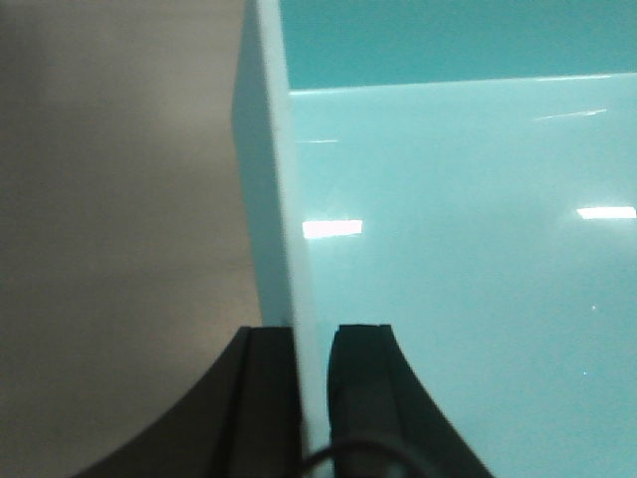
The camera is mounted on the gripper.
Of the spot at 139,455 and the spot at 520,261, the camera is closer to the spot at 139,455.
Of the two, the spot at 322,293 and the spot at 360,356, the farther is the spot at 322,293.
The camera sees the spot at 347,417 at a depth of 7.5 cm.
